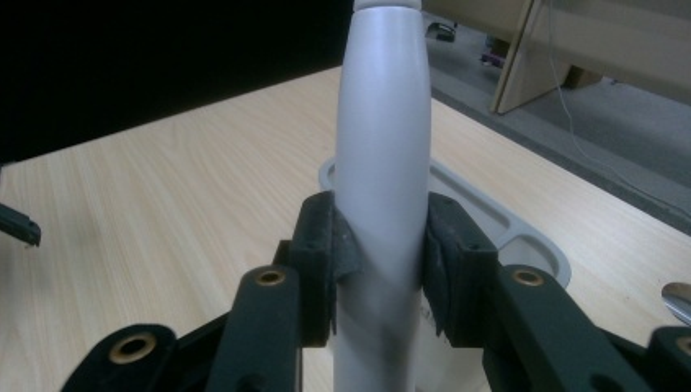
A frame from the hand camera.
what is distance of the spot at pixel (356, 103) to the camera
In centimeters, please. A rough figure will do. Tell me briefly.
It's 8 centimeters away.
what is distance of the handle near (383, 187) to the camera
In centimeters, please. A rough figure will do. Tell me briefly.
It's 8 centimeters away.
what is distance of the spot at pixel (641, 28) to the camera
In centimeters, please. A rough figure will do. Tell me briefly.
It's 122 centimeters away.
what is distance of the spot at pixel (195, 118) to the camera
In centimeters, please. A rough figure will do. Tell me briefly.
It's 50 centimeters away.
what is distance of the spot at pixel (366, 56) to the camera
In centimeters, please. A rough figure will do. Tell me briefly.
It's 8 centimeters away.
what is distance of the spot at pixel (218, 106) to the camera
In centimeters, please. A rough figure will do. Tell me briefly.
It's 52 centimeters away.
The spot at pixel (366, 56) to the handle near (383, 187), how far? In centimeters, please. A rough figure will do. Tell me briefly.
About 3 centimeters, straight-line.
